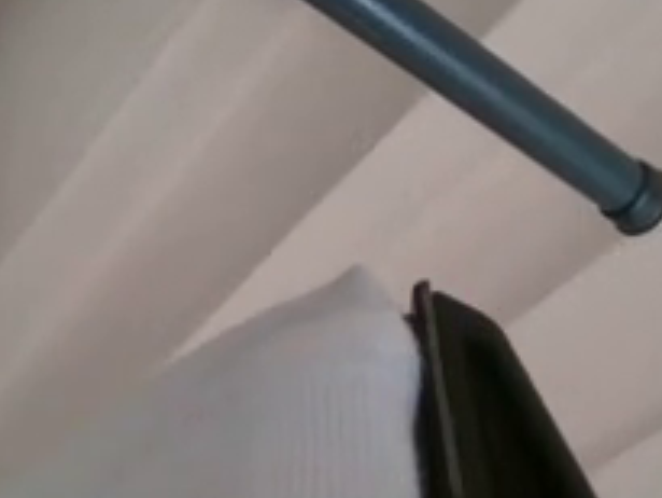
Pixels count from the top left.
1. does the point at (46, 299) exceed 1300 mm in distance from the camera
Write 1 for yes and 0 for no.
0
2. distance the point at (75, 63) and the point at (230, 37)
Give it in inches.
3.9 in.
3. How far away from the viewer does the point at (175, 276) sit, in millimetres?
801 mm.
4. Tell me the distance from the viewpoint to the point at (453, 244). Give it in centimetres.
76.0 cm.
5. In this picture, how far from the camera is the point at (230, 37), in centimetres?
64.3 cm.
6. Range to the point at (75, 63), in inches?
26.0 in.
